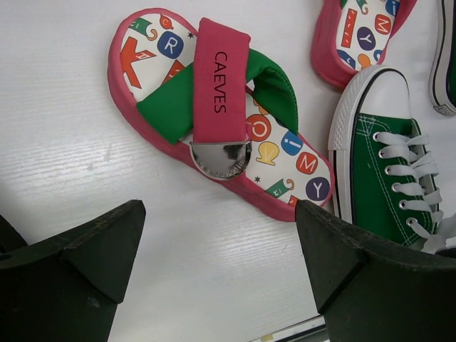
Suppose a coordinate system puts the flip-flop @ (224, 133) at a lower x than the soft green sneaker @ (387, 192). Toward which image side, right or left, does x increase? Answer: right
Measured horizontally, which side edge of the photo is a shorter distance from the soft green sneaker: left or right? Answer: right
